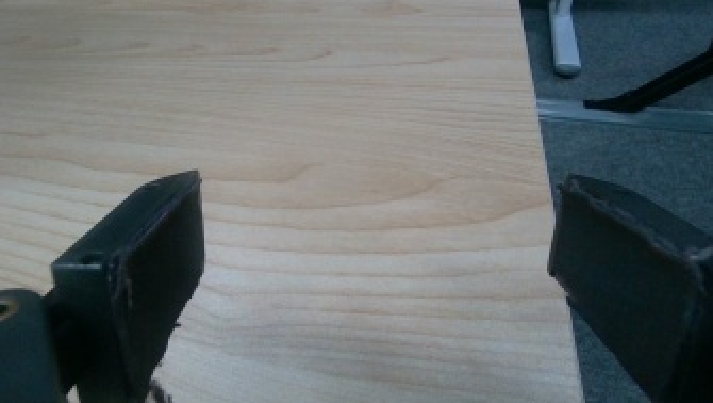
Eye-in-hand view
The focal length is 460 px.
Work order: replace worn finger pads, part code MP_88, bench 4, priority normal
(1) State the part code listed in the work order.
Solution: MP_88
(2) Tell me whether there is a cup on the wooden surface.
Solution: No, there isn't.
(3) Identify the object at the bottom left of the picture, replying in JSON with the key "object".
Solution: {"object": "dark gripper finger"}
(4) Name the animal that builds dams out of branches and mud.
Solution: The beaver
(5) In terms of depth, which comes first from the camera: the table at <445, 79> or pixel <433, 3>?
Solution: The table at <445, 79>.
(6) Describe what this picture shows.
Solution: Two dark gripper fingers reach over a mostly bare, light wood-grain tabletop, with a grey floor visible to the right.
